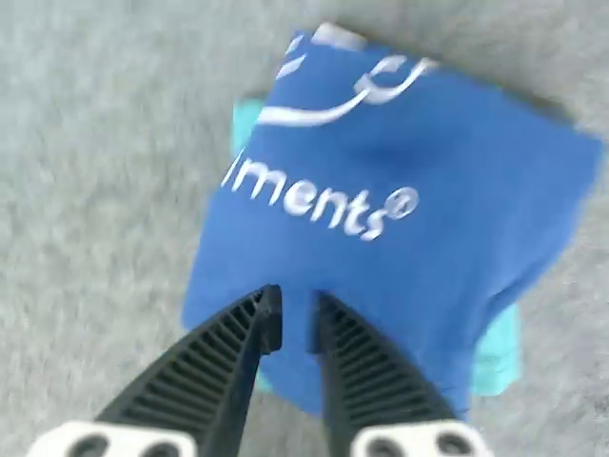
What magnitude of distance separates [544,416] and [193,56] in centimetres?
32.6

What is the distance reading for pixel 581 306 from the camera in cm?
28.5

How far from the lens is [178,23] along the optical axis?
0.27 m

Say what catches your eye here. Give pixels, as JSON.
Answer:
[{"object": "blue shirt", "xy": [400, 239]}]

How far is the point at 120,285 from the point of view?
269mm

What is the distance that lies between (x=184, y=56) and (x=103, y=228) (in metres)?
0.12

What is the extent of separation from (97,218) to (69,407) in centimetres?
12.1

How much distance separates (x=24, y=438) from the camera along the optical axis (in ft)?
0.89

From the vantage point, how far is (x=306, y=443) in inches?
11.01

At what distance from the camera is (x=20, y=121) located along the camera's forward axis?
0.26m

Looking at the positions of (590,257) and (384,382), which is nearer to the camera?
(384,382)

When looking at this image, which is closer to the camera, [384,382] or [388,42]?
[384,382]

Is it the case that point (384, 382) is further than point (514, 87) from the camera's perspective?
No

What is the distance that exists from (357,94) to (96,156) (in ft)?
0.56

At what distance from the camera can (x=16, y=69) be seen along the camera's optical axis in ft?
0.86

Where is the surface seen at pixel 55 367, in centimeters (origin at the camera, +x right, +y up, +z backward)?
(-16.3, -8.7, -27.0)

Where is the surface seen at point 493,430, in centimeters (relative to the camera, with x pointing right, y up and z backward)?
(11.9, -13.4, -28.6)

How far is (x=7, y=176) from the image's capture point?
0.26 m
